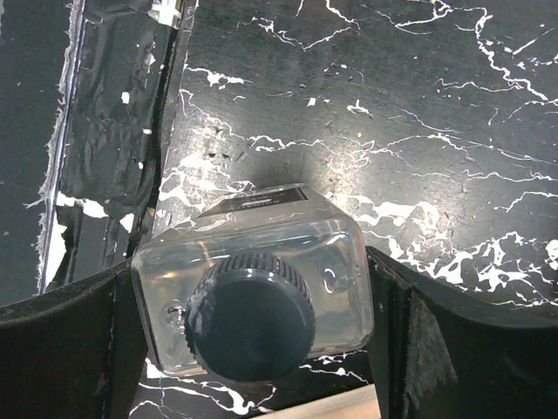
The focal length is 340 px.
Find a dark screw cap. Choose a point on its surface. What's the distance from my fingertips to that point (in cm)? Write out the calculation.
Where the fingertips would meet: at (260, 251), depth ≈ 14.9 cm
Dark screw cap: at (251, 325), depth ≈ 8.8 cm
Ahead = object depth − fingertip depth = 8.8 − 14.9 = -6.1 cm
Right of the fingertips ≈ 0.1 cm
Down from the fingertips ≈ 1.2 cm
Total distance = √(ahead² + right² + down²) = √((-6.1)² + 0.1² + 1.2²) = 6.2 cm
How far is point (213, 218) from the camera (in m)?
0.143
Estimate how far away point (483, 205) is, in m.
0.265
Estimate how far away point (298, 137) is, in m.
0.257
